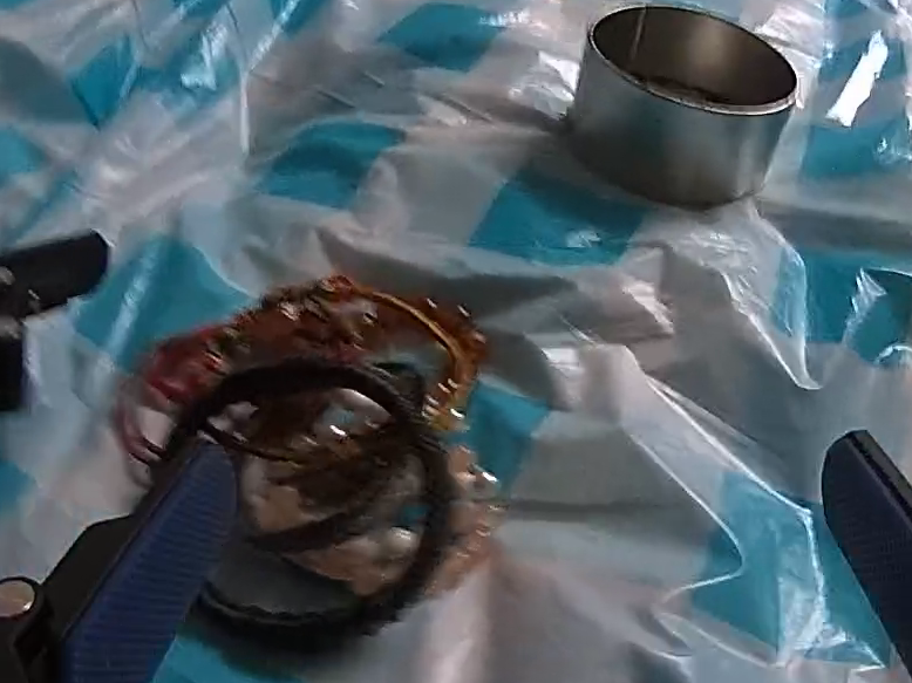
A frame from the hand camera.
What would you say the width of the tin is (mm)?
Edge to edge, the tin spans 90 millimeters.
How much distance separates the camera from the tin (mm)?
The tin appears at a camera distance of 274 millimeters.
